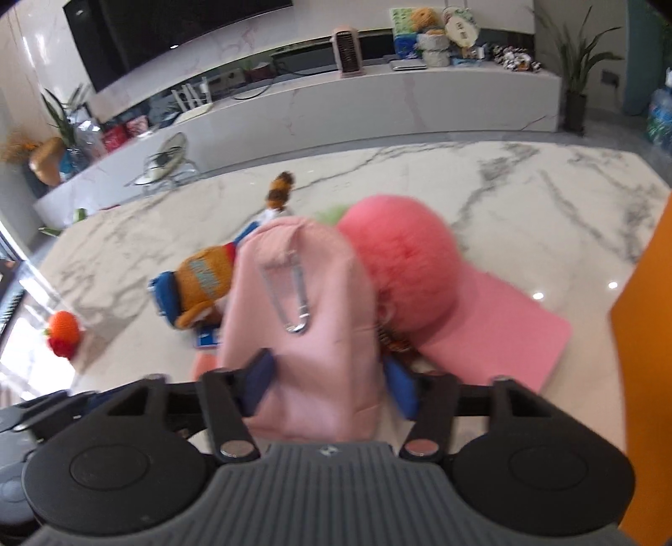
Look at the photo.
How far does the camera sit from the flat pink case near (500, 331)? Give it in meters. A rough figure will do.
0.17
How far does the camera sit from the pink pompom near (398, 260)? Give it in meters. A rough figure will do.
0.15
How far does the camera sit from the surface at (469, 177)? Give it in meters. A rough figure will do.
0.32
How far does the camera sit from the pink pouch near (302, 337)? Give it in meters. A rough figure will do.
0.14
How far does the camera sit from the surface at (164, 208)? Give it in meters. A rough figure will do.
0.42
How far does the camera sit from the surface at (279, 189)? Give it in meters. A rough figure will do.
0.23
